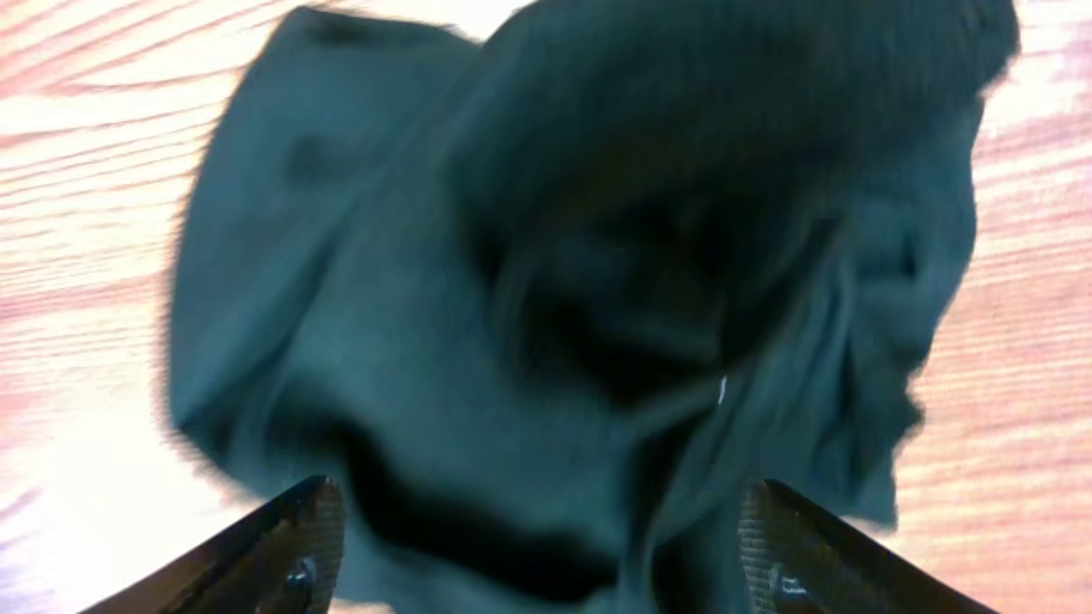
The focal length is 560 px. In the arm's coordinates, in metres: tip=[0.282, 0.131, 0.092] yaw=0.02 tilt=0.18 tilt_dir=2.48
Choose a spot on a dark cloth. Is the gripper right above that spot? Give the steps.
Dark cloth: pixel (574, 256)
Going straight down, the gripper lands at: (582, 321)
Offset right in the image ~ -0.004 m
Offset up in the image ~ 0.021 m
Image right, in the arm's axes = (cos(yaw), sin(yaw)) = (cos(0.02), sin(0.02)) = (1.000, 0.020)
Image up, in the arm's axes = (-sin(yaw), cos(yaw)) = (-0.020, 1.000)
Move = offset right * image right + offset up * image up = -0.004 * (1.000, 0.020) + 0.021 * (-0.020, 1.000) = (-0.004, 0.021) m
Goal = tip + move = (0.282, 0.131) + (-0.004, 0.021) = (0.278, 0.152) m
Distance to move = sqrt((-0.004)**2 + 0.021**2) = 0.021 m
Lined up (within 0.02 m)? 0.021 >= 0.02, so no
